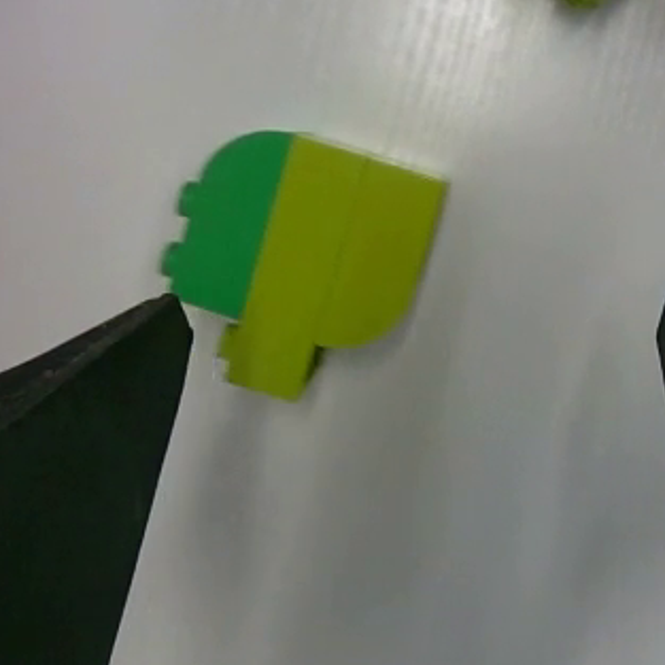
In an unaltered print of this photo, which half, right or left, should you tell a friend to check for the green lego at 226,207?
left
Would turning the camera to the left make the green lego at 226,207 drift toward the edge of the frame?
no
